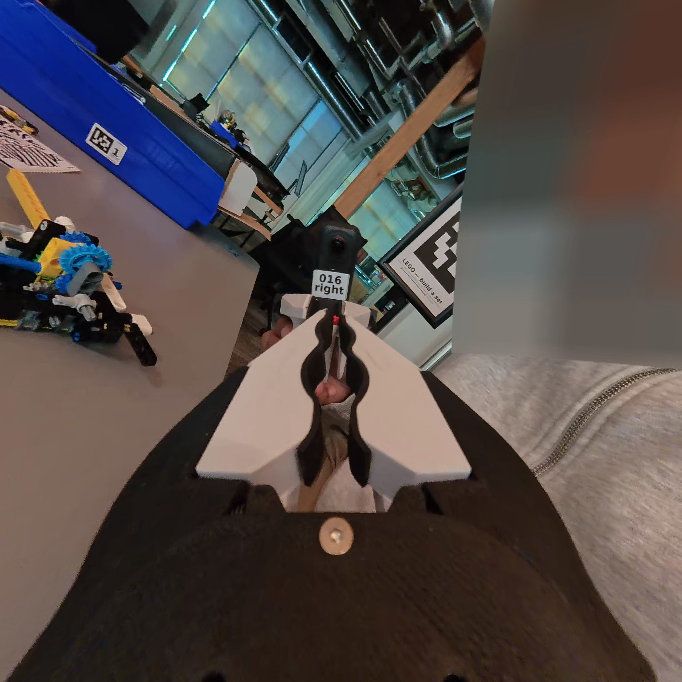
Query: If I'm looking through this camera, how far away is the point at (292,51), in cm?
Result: 489.1 centimeters
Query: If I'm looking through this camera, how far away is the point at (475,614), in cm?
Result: 4.2 centimeters
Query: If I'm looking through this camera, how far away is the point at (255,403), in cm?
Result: 8.2 centimeters
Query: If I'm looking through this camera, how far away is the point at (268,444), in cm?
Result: 7.0 centimeters
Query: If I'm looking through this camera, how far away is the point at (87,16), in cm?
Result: 150.3 centimeters
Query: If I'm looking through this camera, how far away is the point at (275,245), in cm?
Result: 236.5 centimeters
